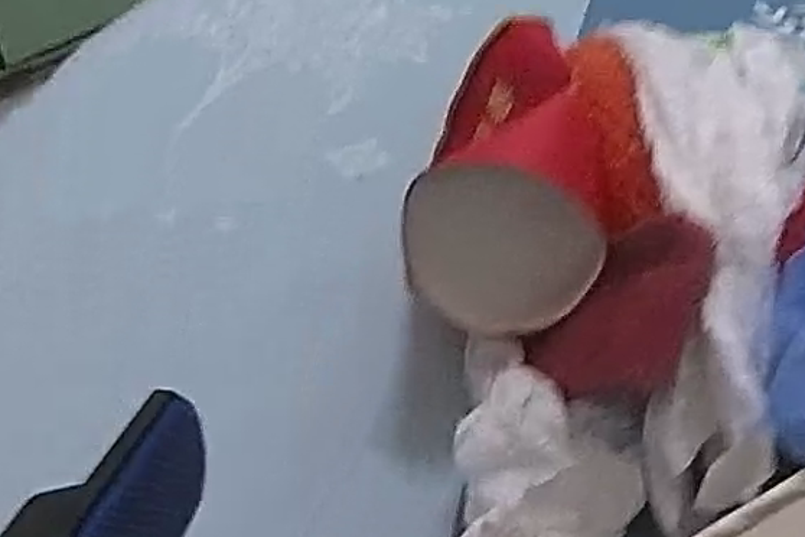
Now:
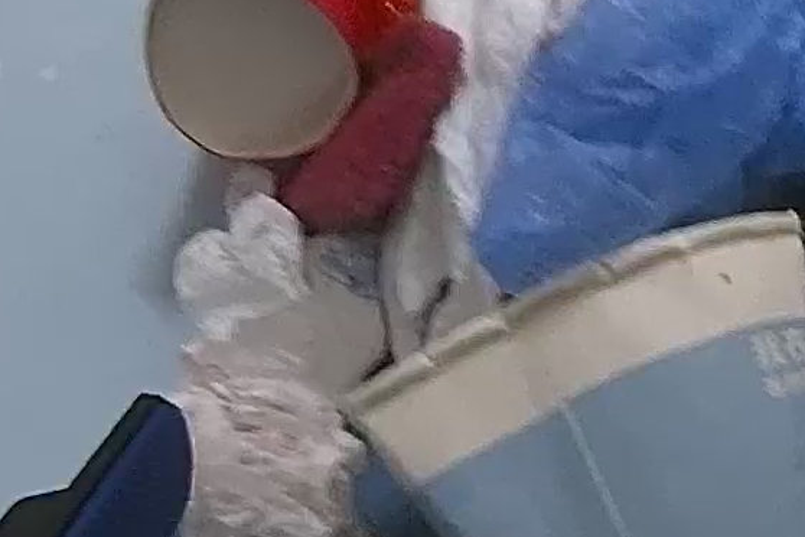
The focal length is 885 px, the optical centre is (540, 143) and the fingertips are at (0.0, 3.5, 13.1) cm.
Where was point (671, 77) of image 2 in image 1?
out of view
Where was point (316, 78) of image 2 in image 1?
[565, 260]
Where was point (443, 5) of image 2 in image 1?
[684, 193]
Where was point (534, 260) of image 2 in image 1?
out of view
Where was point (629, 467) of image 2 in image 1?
out of view
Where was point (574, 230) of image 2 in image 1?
out of view
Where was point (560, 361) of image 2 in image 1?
out of view
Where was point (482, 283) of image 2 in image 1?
[760, 446]
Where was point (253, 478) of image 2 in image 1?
out of view
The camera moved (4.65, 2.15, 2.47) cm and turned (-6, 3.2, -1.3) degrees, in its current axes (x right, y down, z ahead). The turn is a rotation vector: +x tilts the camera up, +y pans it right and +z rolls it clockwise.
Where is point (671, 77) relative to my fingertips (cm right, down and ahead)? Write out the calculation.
Match in image 1: out of view, so can't triangulate
Depth by eye ≈ 15.2 cm
Right of the camera = (x - centre x) × depth / focal length = (671 - 540) × 15.2 / 885 = 2.2 cm
Down from the camera = (y - centre y) × depth / focal length = (77 - 143) × 15.2 / 885 = -1.1 cm
From the fingertips = (right, down, depth) - fingertips = (2.2, -1.1, 15.2) - (0.0, 3.5, 13.1) = (2.2, -4.6, 2.1) cm
Between the fingers? no
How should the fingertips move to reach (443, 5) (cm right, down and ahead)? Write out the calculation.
Match in image 1: (684, 193)
Lens distortion: small
Corrected for the turn = (684, 193) rotated by (6, -3.2, 1.3) degrees = (633, 103)
Parallax in x = 633 - 443 = 190 px
Pixels from centre = 633 - 540 = 93 px
Depth = (focal length × move right - pixels from centre × move ahead) / parallax = (885 × 4.65 - 93 × 2.47) / 190 = (4115.25 - 229.71) / 190 = 3885.54 / 190 = 20.5 cm
Right of the camera = (x - centre x) × depth / focal length = (443 - 540) × 20.5 / 885 = -2.2 cm
Down from the camera = (y - centre y) × depth / focal length = (5 - 143) × 20.5 / 885 = -3.2 cm
From the fingertips = (right, down, depth) - fingertips = (-2.2, -3.2, 20.5) - (0.0, 3.5, 13.1) = (-2.2, -6.7, 7.4) cm
Between the fingers? no
